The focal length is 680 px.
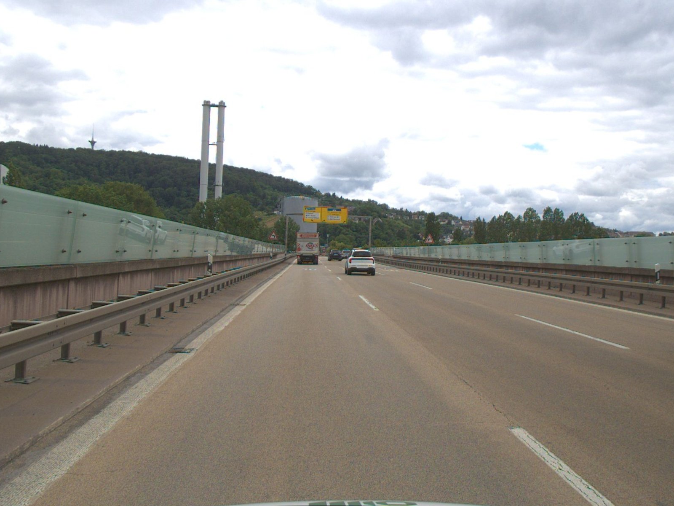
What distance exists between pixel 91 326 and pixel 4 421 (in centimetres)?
269

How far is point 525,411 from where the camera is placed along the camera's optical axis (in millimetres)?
6711

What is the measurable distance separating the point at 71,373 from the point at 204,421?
95.5 inches

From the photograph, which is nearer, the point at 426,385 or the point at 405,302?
the point at 426,385

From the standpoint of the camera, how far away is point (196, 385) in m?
7.75

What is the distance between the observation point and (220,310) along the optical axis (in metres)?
17.1

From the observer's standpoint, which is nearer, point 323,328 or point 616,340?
point 616,340

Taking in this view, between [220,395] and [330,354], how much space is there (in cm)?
322

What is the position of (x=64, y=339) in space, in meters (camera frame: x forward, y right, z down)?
(7.23, -2.91, 0.88)

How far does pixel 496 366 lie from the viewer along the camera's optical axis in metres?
9.52

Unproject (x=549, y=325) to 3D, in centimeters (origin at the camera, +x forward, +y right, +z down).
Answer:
(1507, 469, 153)

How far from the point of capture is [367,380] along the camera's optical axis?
830 cm

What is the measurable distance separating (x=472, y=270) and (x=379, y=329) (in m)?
28.9

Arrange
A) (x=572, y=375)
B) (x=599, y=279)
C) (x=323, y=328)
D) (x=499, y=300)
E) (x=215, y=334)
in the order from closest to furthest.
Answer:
(x=572, y=375)
(x=215, y=334)
(x=323, y=328)
(x=499, y=300)
(x=599, y=279)

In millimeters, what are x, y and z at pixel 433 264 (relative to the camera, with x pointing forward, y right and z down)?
(54078, 7624, 857)

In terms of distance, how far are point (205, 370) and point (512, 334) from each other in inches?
270

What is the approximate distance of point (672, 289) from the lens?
18779 millimetres

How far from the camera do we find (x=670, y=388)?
8.09 m

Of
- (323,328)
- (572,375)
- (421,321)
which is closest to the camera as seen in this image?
(572,375)

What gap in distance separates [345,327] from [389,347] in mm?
3156

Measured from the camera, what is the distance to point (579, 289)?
93.4ft

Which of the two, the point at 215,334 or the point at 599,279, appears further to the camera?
the point at 599,279

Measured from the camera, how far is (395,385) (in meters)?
7.99
